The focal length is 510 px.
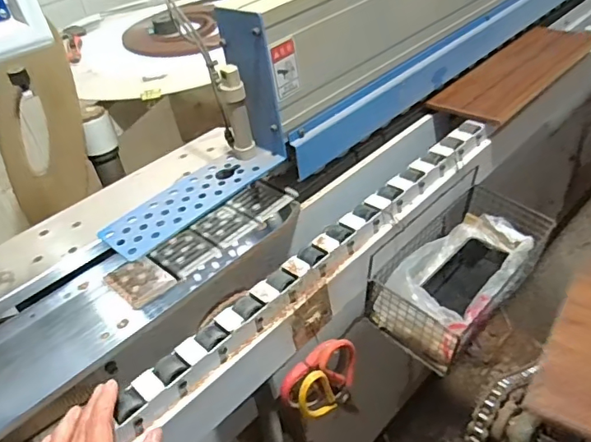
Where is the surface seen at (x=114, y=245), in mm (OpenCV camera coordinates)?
(-198, 27, 555)

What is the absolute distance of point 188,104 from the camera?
111.1 centimetres

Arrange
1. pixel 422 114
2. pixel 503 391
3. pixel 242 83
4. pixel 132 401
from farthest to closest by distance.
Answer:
pixel 422 114 > pixel 503 391 > pixel 242 83 > pixel 132 401

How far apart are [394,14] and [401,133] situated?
7.12 inches

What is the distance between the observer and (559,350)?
1.631 feet

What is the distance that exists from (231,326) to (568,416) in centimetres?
32.1

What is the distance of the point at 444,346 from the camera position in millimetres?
622

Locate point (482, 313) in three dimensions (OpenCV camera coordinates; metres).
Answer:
(0.235, 0.116, 0.634)

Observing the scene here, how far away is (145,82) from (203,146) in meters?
0.434

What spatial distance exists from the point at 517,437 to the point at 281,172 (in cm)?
46.9

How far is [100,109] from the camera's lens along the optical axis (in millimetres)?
1081

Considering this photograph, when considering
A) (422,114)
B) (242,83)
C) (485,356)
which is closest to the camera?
(242,83)

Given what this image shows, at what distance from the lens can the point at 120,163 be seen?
3.780 ft

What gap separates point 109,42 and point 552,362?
1267 mm

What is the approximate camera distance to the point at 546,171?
143.1cm

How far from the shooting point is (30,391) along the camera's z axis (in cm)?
84.5

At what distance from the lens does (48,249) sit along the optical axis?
2.006 ft

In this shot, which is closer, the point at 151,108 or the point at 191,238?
the point at 191,238

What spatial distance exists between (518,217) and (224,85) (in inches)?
18.46

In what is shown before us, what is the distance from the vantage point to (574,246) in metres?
1.973

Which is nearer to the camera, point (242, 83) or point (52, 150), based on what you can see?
point (242, 83)

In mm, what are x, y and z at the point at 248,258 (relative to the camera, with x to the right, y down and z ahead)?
(-58, 46, 619)

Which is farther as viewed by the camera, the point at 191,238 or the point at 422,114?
the point at 422,114
